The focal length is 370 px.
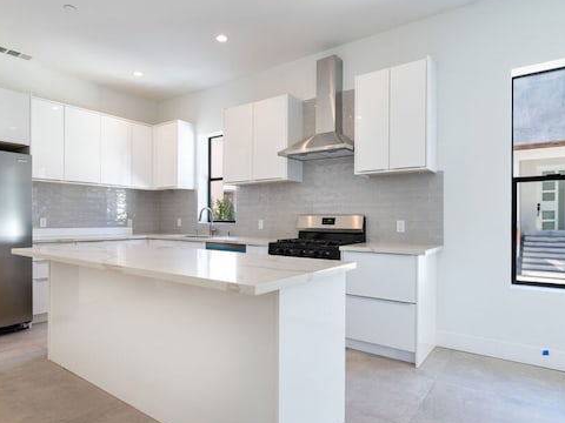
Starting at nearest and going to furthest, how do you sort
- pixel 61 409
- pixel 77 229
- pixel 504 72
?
pixel 61 409 → pixel 504 72 → pixel 77 229

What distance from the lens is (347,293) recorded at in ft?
10.4

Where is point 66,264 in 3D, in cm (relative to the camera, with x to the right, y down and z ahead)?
(-163, 41, 268)

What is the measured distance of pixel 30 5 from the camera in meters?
3.00

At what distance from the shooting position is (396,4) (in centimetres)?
320

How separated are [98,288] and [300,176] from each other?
2457mm

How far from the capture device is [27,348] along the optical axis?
3.04m

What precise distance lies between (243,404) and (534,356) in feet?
8.06

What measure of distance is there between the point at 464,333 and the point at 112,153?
4397mm

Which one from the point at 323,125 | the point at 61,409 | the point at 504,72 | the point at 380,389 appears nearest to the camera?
the point at 61,409

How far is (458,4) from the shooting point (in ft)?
10.6

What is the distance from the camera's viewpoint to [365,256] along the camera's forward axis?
122 inches

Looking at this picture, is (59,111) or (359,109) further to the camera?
(59,111)

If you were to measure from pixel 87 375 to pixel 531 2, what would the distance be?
4.27 metres

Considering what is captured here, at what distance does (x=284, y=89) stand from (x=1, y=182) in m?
3.09

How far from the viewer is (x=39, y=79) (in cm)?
424

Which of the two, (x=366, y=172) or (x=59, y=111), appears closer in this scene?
(x=366, y=172)

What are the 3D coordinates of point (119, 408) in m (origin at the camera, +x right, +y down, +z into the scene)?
(-0.96, 1.16, 2.10)

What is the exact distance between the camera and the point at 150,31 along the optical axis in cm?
352

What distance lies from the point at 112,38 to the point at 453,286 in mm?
3977

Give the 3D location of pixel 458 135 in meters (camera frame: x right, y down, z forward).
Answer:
(1.49, -0.64, 3.29)

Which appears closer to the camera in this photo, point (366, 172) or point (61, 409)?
point (61, 409)

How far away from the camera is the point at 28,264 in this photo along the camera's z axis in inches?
139
